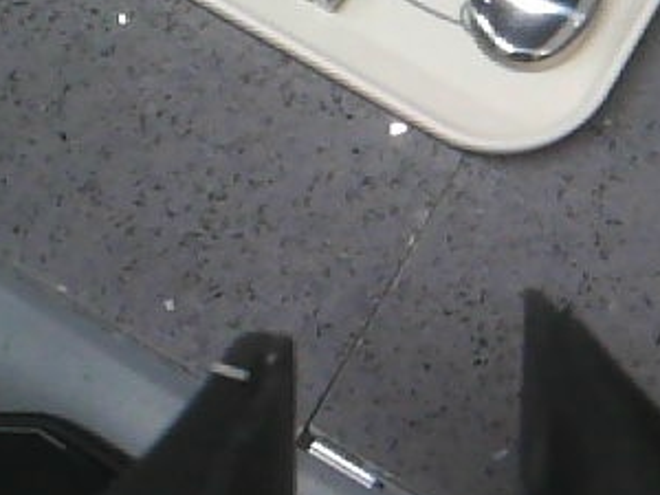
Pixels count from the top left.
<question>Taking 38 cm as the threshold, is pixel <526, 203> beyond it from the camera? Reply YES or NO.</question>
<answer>NO</answer>
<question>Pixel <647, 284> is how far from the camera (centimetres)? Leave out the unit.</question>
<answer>29.0</answer>
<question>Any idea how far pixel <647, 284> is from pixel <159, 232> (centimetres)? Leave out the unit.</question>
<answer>13.3</answer>
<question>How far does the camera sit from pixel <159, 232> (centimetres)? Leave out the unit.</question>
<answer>30.1</answer>
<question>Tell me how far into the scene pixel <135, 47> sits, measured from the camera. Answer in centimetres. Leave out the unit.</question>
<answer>31.5</answer>
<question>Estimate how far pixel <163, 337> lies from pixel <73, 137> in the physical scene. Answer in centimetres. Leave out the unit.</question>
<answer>6.3</answer>
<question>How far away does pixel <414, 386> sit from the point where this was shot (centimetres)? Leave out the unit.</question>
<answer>28.8</answer>
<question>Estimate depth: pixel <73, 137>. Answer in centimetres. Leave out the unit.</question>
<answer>30.9</answer>
